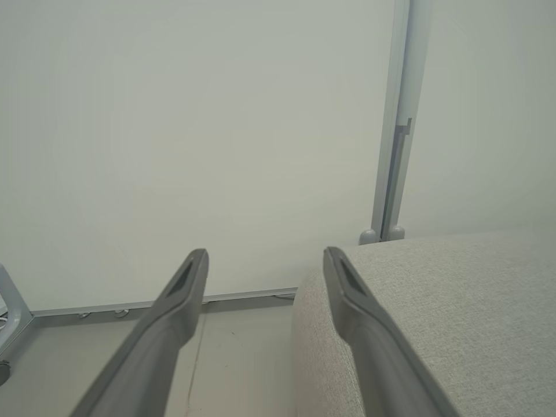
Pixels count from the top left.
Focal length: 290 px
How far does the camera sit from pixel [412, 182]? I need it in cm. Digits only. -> 71.5
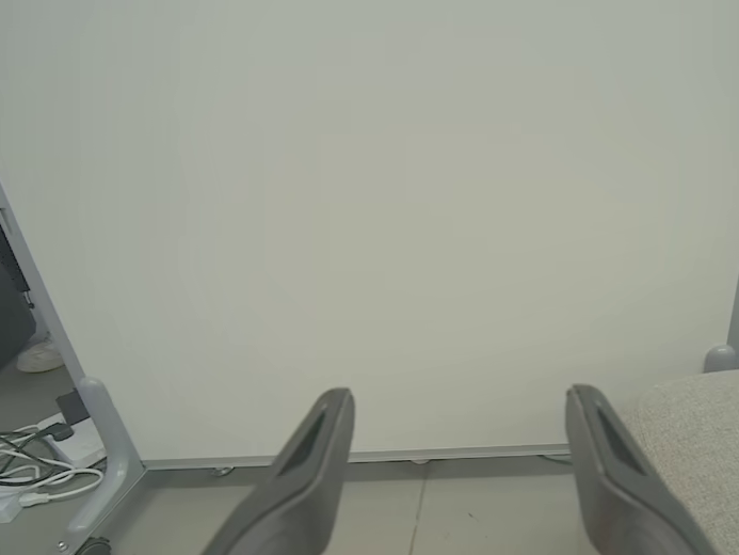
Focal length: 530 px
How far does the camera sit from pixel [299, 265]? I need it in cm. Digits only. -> 74.6
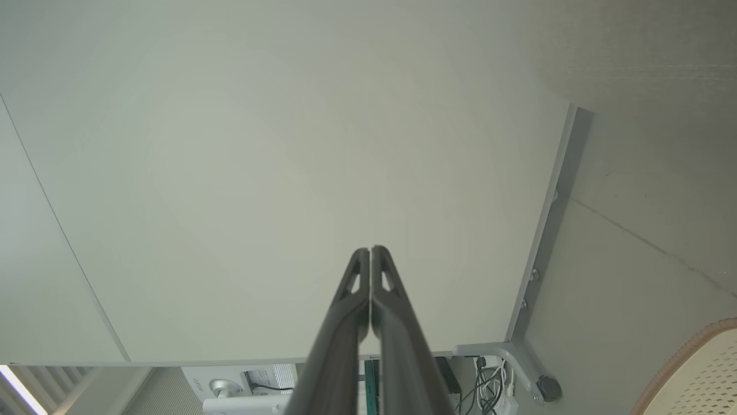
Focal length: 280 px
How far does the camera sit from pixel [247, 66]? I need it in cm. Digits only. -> 53.5
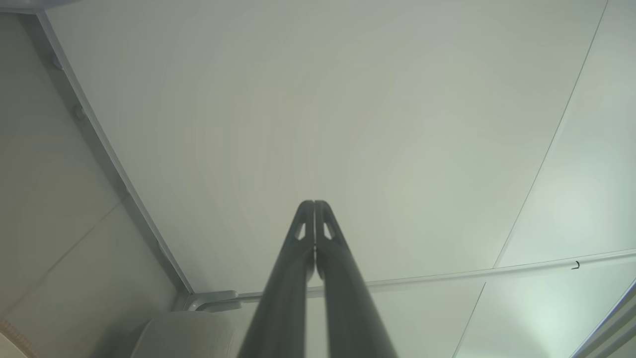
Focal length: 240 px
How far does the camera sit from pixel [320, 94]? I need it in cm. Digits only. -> 55.8
